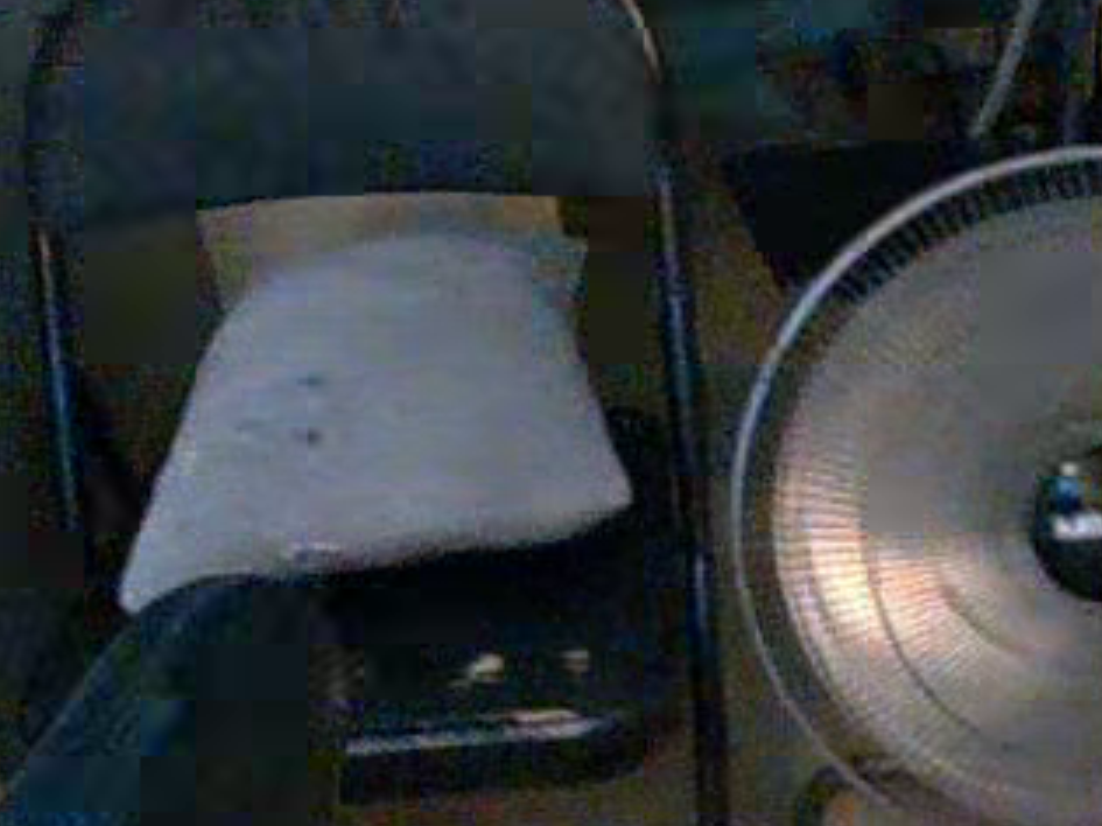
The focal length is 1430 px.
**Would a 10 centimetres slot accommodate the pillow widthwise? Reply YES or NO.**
NO

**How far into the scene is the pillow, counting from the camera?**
approximately 81.4 centimetres

